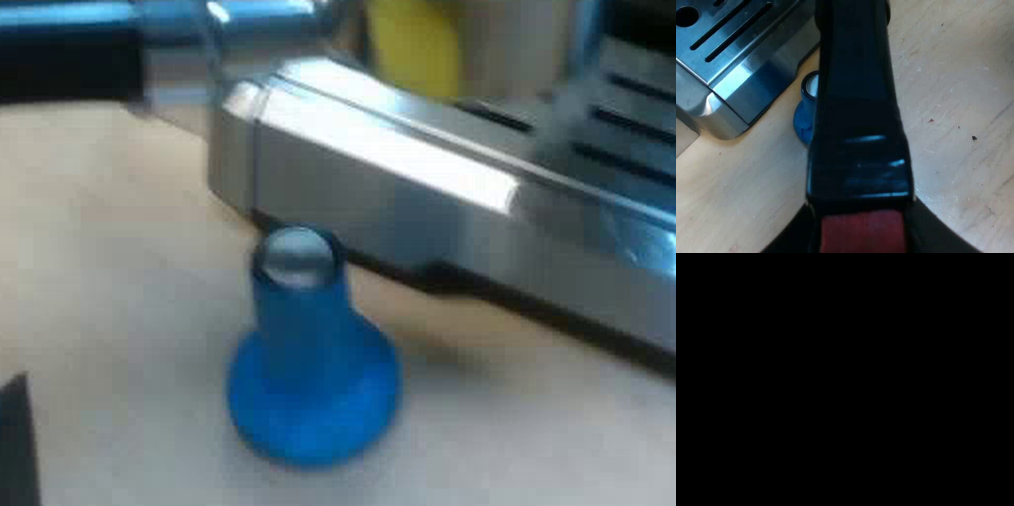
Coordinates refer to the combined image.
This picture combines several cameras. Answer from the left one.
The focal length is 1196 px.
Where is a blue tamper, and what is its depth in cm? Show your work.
Pixel: (307, 362)
Edge pixels: (245, 335), (400, 369)
Size in the image = √((400 − 245)² + (369 − 335)²) = 159 px
True size ≈ 4.7 cm
Depth = focal length × true size / size in the image = 1196 × 4.7 / 159 = 35.4 cm
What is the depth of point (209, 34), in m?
0.209
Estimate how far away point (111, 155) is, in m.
0.419
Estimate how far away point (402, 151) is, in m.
0.351
